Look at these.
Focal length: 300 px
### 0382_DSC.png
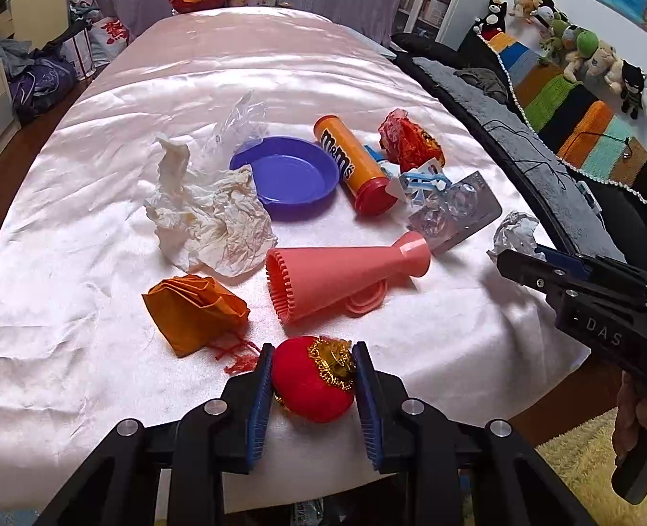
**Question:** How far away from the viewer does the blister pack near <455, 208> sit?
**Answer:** Roughly 17.7 cm.

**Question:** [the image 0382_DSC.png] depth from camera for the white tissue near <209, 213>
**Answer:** The camera is 17.6 cm from the white tissue near <209, 213>.

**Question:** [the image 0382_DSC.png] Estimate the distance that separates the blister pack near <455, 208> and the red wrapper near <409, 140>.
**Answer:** approx 7.2 cm

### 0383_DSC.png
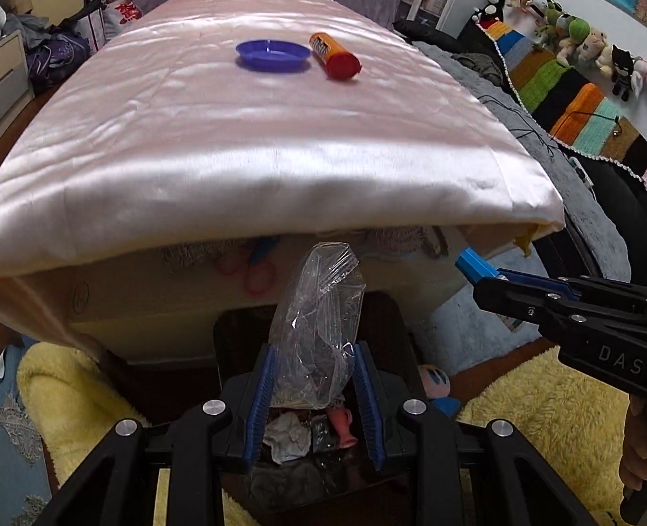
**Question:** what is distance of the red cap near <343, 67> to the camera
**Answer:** The red cap near <343, 67> sits about 23.6 cm away.

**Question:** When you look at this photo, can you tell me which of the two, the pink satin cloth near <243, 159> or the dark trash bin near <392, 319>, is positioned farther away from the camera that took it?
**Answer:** The dark trash bin is the farther one.

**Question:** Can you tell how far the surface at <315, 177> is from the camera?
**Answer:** That's 16.1 cm.

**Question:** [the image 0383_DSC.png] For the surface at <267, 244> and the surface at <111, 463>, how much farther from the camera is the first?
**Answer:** Depth difference is 26.6 cm.

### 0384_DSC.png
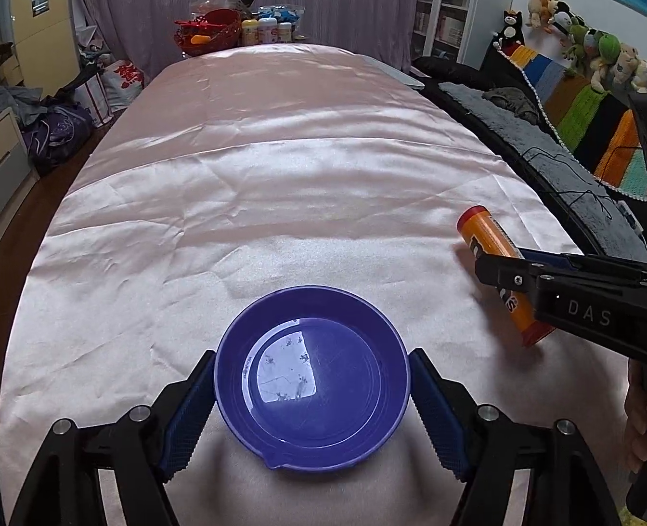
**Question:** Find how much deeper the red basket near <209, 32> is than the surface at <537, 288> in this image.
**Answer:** Around 51.9 cm deeper.

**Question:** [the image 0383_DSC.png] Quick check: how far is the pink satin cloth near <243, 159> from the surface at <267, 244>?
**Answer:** 16.4 cm or so.

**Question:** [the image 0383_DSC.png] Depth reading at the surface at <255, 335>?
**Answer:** Around 26.6 cm.

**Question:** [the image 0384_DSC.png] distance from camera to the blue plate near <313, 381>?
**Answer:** 11.7 cm, roughly.

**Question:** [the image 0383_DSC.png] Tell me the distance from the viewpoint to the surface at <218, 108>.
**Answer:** About 18.2 cm.

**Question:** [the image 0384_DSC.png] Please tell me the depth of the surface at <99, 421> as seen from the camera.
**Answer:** 11.0 cm from the camera.

